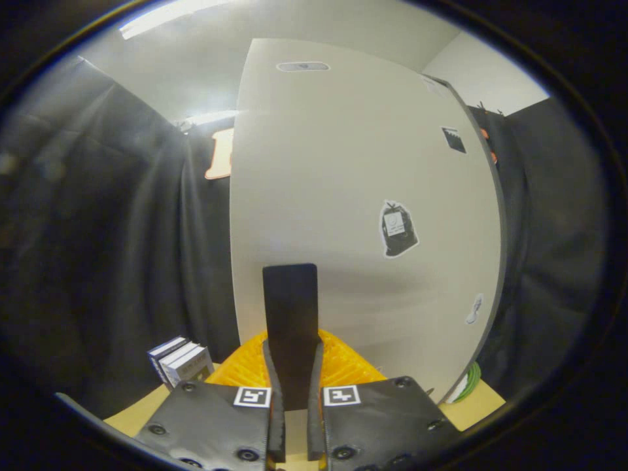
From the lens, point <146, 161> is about 0.661 metres away.
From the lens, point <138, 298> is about 0.563 metres away.
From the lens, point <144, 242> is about 0.639 metres away.
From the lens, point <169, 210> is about 0.768 metres away.
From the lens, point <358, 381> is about 0.074 metres away.
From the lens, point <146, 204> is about 0.663 metres away.
